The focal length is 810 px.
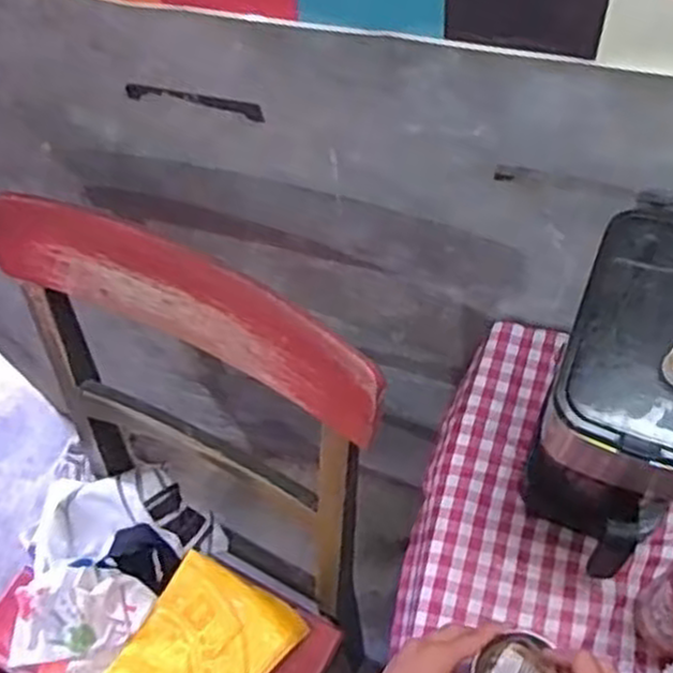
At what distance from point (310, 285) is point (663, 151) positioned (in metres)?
0.433

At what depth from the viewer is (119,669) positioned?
0.976m

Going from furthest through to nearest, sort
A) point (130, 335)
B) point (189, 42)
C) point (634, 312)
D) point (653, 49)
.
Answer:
point (130, 335) → point (189, 42) → point (634, 312) → point (653, 49)

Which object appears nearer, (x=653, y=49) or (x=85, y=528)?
(x=653, y=49)

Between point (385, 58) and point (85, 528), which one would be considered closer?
point (385, 58)

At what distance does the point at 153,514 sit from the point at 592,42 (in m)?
0.755

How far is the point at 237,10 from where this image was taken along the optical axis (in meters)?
0.608

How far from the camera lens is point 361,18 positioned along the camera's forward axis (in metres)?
0.580

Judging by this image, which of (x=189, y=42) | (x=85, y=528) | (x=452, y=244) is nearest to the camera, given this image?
(x=189, y=42)

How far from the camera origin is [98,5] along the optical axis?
0.656m

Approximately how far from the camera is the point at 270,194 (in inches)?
31.74

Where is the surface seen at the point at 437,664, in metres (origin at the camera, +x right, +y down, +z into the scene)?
(0.077, 0.250, 0.606)

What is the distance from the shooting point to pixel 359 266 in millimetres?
895

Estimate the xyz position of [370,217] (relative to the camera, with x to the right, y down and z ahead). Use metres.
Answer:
(0.033, -0.115, 0.793)

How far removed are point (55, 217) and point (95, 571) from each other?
483 mm

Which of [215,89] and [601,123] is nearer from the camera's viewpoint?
[601,123]

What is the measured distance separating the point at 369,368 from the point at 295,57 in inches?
9.77

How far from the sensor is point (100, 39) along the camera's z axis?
685 mm

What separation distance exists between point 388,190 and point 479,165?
0.319 feet

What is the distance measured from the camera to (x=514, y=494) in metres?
0.787

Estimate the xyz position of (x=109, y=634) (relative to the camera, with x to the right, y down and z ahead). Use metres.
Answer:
(-0.275, 0.363, 0.990)

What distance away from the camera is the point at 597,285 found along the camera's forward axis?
605 millimetres

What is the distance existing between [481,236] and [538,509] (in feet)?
0.882
